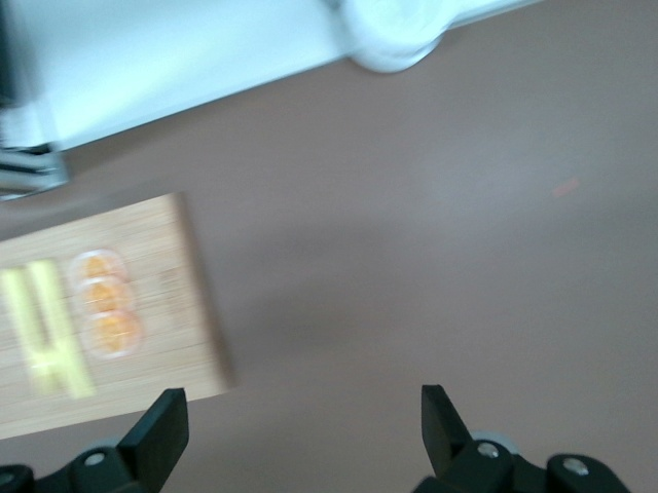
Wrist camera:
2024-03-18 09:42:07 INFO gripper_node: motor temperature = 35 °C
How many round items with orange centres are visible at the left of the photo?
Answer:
There are three round items with orange centres.
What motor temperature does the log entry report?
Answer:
The log entry reports a motor temperature of 35 °C.
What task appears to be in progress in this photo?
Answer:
A gripper appears to be moving over a surface on which a board holds several items, although the exact task is unclear.
How far does pixel 561,443 sit from the bamboo cutting board at 165,320?
Answer:
Taking depth into account, the bamboo cutting board at 165,320 and pixel 561,443 are 461 millimetres apart.
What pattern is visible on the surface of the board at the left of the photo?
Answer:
Pale wood grain
Give me the depth of pixel 386,136.
Answer:
From the viewpoint of this photo, pixel 386,136 is 432 millimetres away.
Can you measure pixel 386,136 to pixel 306,392?
Answer:
The estimated distance from pixel 306,392 to pixel 386,136 is 305 millimetres.
